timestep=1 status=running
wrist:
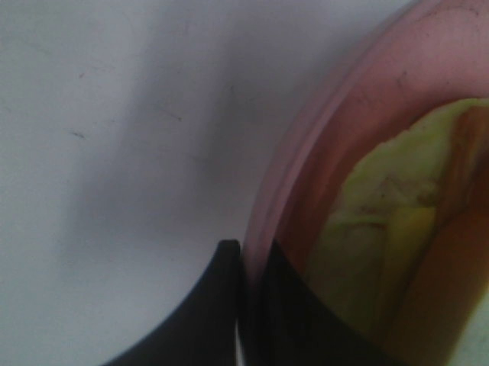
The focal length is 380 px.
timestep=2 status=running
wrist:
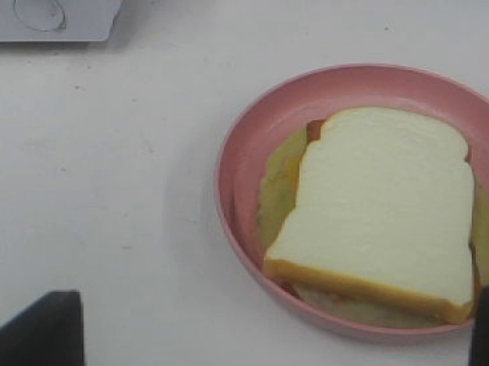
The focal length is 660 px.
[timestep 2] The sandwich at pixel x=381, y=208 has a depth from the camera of 0.373 m.
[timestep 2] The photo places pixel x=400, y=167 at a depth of 0.391 m.
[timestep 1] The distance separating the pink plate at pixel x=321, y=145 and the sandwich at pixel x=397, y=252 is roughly 0.039 m.
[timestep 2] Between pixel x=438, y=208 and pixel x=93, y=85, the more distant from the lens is pixel x=93, y=85.
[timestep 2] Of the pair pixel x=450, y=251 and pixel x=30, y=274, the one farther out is pixel x=30, y=274.
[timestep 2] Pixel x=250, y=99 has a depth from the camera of 0.501 m.
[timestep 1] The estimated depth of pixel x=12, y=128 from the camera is 0.166 m.
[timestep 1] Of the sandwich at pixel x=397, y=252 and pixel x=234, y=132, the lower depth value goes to the sandwich at pixel x=397, y=252.
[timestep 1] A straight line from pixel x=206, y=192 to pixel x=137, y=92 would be 0.061 m long.
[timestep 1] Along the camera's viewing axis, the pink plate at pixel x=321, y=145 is 0.118 m out.
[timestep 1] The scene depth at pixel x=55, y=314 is 0.183 m.
